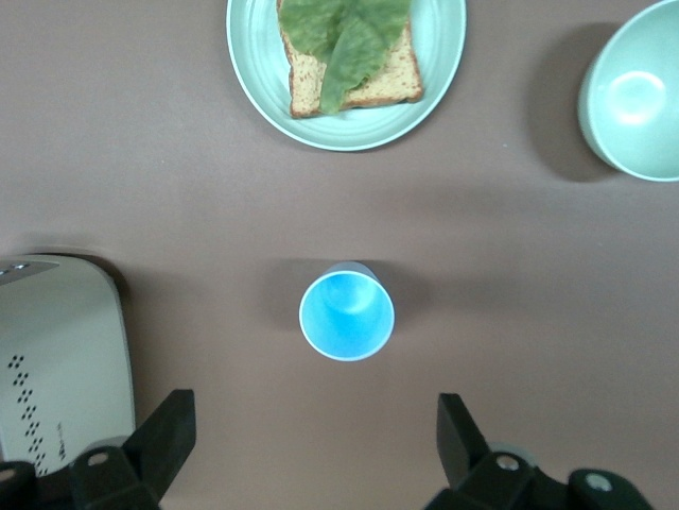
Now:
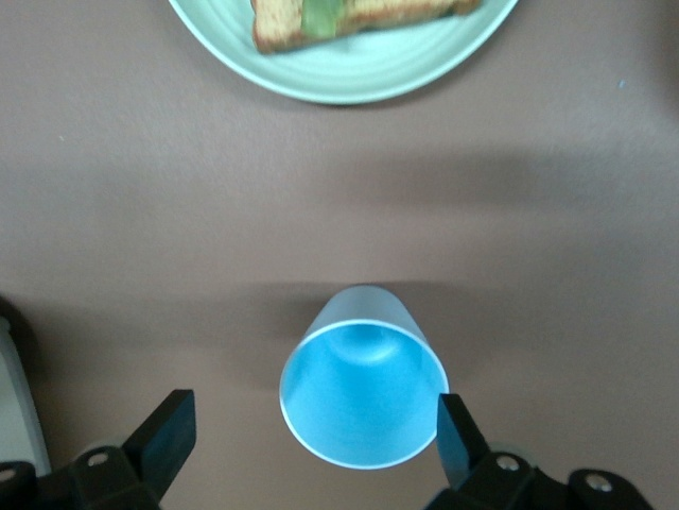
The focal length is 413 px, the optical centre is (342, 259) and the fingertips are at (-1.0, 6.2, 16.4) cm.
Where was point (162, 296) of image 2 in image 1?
[218, 265]
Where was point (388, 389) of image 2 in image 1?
[361, 325]
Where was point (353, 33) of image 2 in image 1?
[348, 109]
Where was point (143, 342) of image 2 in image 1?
[203, 295]
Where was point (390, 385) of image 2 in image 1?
[363, 323]
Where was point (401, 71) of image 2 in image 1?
[376, 132]
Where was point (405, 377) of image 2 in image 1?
[371, 319]
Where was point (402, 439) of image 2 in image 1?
[368, 346]
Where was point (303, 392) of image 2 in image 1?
[310, 319]
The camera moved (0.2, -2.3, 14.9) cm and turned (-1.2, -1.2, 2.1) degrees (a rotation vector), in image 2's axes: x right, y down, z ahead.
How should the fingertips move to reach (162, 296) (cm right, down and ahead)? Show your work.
Match in image 1: (218, 265)
Lens distortion: small
Without the rotation = (218, 265) rotated by (1.2, 1.2, -2.1) degrees = (228, 261)
Parallax in x = 228 - 162 = 66 px
Pixels from centre = 228 - 342 = -114 px
Depth = (focal length * move right - pixels from centre * move ahead) / parallax = (413 * 0.2 - (-114) * 14.9) / 66 = (82.6 - (-1698.6)) / 66 = 1781.2 / 66 = 27.0 cm
Right of the camera ~ -11.9 cm
Down from the camera ~ 2.5 cm
Offset = (right, down, depth) - fingertips = (-11.9, 2.5, 27.0) - (-1.0, 6.2, 16.4) = (-10.9, -3.7, 10.6) cm
Between the fingers? no
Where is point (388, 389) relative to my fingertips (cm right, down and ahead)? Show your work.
Match in image 1: (361, 325)
Lens distortion: small
Without the rotation = (361, 325) rotated by (1.2, 1.2, -2.1) degrees = (372, 315)
Parallax in y = 315 - 389 = -74 px
Pixels from centre = 315 - 259 = 56 px
Depth = (focal length * move down - pixels from centre * move ahead) / parallax = (413 * (-2.3) - 56 * 14.9) / (-74) = (-949.9 - 834.4) / (-74) = -1784.3 / (-74) = 24.1 cm
Right of the camera = (x - centre x) * depth / focal length = (388 - 342) * 24.1 / 413 = 2.7 cm
Down from the camera = (y - centre y) * depth / focal length = (389 - 259) * 24.1 / 413 = 7.6 cm
Offset = (right, down, depth) - fingertips = (2.7, 7.6, 24.1) - (-1.0, 6.2, 16.4) = (3.7, 1.4, 7.7) cm
Between the fingers? no
